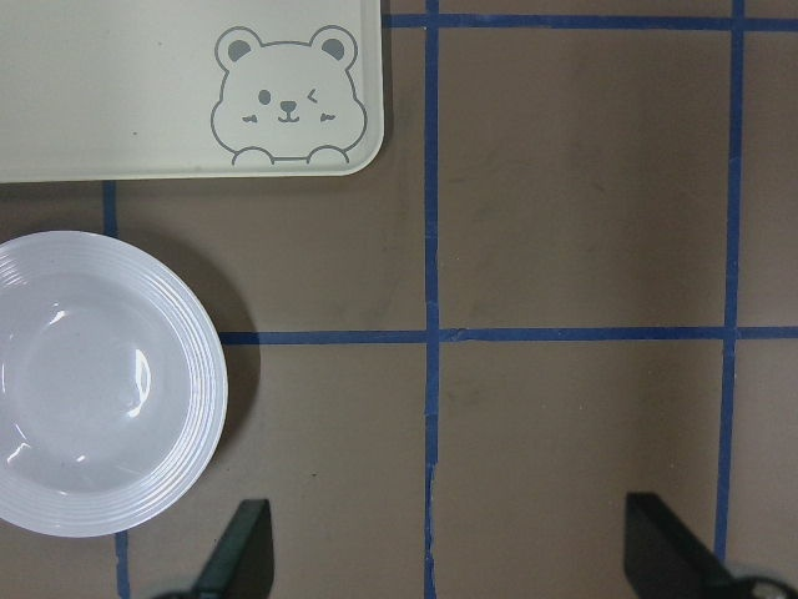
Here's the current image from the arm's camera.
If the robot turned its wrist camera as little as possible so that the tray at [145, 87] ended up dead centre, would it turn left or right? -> left
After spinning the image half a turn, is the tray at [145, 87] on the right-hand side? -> yes
